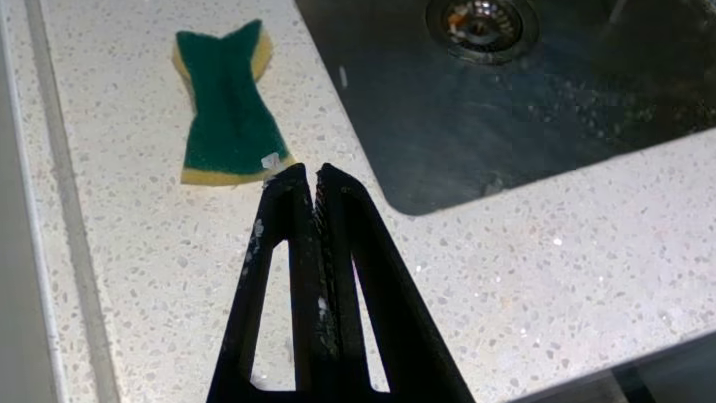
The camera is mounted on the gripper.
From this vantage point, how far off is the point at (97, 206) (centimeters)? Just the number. 34.1
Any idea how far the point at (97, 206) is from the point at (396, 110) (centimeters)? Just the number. 35.3
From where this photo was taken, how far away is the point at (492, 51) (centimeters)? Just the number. 68.6
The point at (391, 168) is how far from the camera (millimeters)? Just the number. 599
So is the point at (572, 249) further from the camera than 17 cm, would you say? yes
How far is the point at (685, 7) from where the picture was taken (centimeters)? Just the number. 74.3
